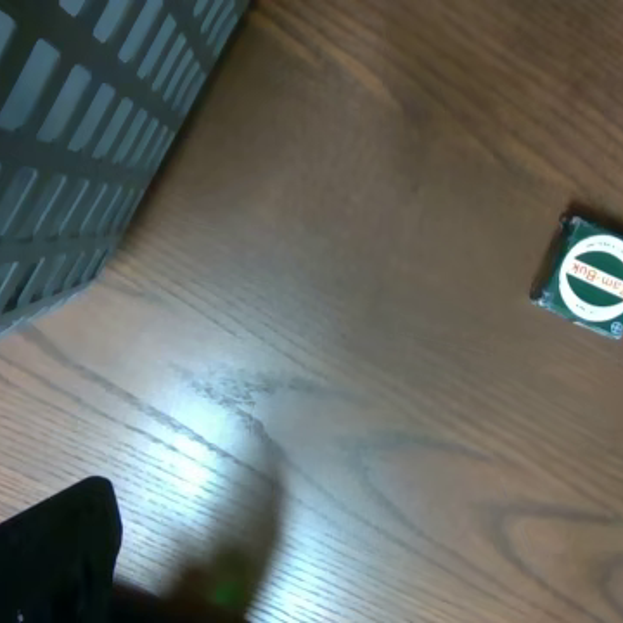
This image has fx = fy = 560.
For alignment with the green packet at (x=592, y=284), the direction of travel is right.
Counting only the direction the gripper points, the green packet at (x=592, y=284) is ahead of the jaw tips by 10.4 inches.
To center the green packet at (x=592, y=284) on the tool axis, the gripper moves 5.2 inches right and 2.8 inches down.
